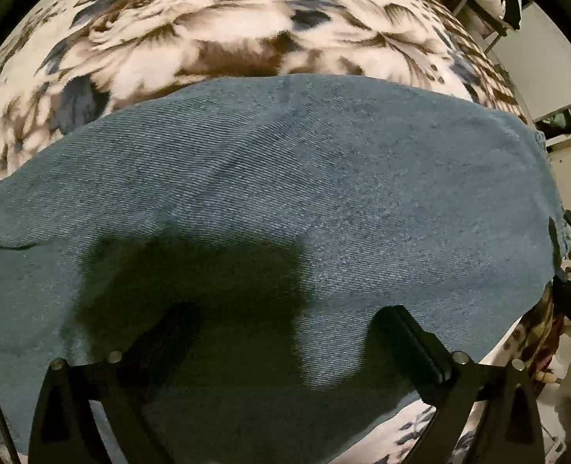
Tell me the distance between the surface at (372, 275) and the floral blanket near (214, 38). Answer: 148mm
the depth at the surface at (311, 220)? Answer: 88mm
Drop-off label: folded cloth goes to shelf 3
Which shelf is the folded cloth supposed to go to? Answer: The folded cloth should go to shelf 3.
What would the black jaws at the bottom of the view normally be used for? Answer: Gripping and picking things up
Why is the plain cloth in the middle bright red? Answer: It isn't red; it's blue-grey.
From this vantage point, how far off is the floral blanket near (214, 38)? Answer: 98mm
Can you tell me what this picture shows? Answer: A blue-grey piece of fabric lies over a flower-patterned cloth, with two black gripper fingers reaching in from the bottom.
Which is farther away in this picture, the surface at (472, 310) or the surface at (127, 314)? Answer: the surface at (472, 310)
